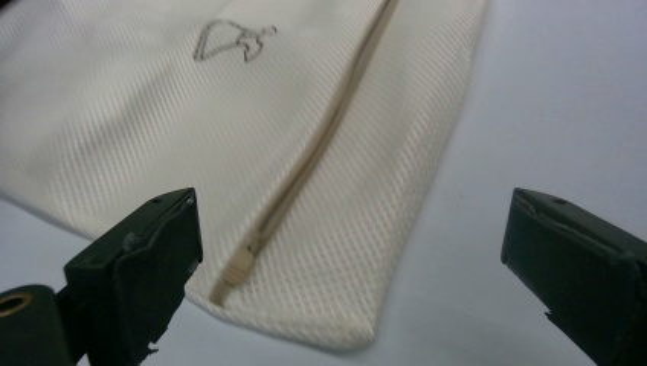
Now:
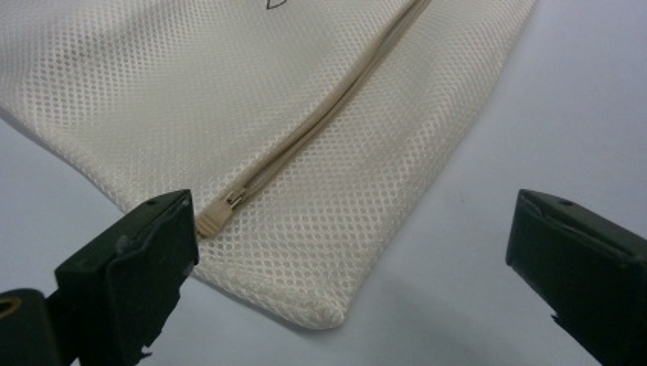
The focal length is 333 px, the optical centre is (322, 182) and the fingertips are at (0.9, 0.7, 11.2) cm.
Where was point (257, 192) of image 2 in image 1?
[272, 233]
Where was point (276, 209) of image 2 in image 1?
[292, 245]
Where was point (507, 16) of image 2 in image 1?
[464, 12]
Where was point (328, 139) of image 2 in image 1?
[325, 169]
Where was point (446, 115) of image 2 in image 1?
[427, 121]
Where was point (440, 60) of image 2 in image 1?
[411, 70]
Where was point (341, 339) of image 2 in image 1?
[374, 353]
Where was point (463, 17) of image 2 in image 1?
[424, 24]
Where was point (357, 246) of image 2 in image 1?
[372, 263]
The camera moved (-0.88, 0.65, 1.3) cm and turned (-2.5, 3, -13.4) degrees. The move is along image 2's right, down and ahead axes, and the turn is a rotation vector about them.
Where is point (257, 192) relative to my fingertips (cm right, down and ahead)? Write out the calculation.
Same point in image 1: (272, 233)
Lens distortion: small
Without the rotation = (272, 233) rotated by (2.5, -3, 13.4) degrees = (246, 204)
Parallax in y = 204 - 192 = 12 px
Pixels from centre = 204 - 182 = 22 px
Depth = (focal length * move down - pixels from centre * move ahead) / parallax = (333 * 0.65 - 22 * 1.3) / 12 = (216.45 - 28.6) / 12 = 187.85 / 12 = 15.7 cm
Right of the camera = (x - centre x) * depth / focal length = (257 - 322) * 15.7 / 333 = -3.1 cm
Down from the camera = (y - centre y) * depth / focal length = (192 - 182) * 15.7 / 333 = 0.5 cm
From the fingertips = (right, down, depth) - fingertips = (-3.1, 0.5, 15.7) - (0.9, 0.7, 11.2) = (-4.0, -0.2, 4.5) cm
Between the fingers? no
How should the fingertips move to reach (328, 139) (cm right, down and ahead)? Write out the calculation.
Same point in image 1: (325, 169)
Lens distortion: small
Without the rotation = (325, 169) rotated by (2.5, -3, 13.4) degrees = (312, 154)
Parallax in x = 312 - 328 = -16 px
Pixels from centre = 312 - 322 = -10 px
Depth = (focal length * move right - pixels from centre * move ahead) / parallax = (333 * (-0.88) - (-10) * 1.3) / (-16) = (-293.04 - (-13)) / (-16) = -280.04 / (-16) = 17.5 cm
Right of the camera = (x - centre x) * depth / focal length = (328 - 322) * 17.5 / 333 = 0.3 cm
Down from the camera = (y - centre y) * depth / focal length = (139 - 182) * 17.5 / 333 = -2.3 cm
From the fingertips = (right, down, depth) - fingertips = (0.3, -2.3, 17.5) - (0.9, 0.7, 11.2) = (-0.6, -3.0, 6.3) cm
Between the fingers? no
